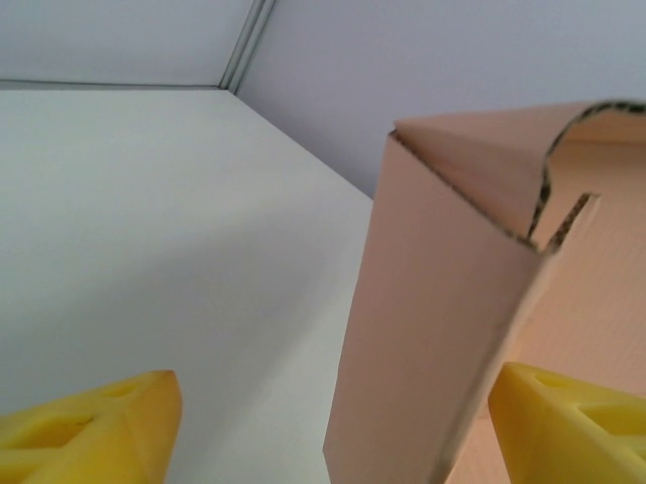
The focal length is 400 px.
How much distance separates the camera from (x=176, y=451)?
246mm

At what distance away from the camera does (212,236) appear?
0.42 meters

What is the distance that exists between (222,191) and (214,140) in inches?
5.36

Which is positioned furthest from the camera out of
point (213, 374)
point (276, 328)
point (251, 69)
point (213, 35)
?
point (251, 69)

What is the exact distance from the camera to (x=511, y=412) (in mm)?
87

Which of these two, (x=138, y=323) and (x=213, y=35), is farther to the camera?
(x=213, y=35)

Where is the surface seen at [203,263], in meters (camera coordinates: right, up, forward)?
(-0.114, -0.021, 0.385)

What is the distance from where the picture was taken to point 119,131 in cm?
48.4

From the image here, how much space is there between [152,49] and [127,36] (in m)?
0.05

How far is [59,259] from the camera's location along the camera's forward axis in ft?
1.00

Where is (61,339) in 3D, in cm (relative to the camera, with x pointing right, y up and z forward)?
(-17.3, -6.5, 26.1)

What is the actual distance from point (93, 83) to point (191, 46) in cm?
18.6

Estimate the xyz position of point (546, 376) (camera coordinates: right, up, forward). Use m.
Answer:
(0.049, -0.029, 0.085)

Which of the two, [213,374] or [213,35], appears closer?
[213,374]

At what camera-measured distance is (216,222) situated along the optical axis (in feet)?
1.46

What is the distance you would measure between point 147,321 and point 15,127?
0.859 ft

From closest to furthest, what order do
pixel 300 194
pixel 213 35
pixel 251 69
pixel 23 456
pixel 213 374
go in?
pixel 23 456 → pixel 213 374 → pixel 300 194 → pixel 213 35 → pixel 251 69

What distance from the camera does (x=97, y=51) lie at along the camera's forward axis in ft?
1.72

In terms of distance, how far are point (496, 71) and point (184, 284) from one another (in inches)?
23.38

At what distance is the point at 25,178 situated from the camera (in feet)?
1.15

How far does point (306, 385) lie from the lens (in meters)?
0.34

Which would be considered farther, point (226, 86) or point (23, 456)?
point (226, 86)
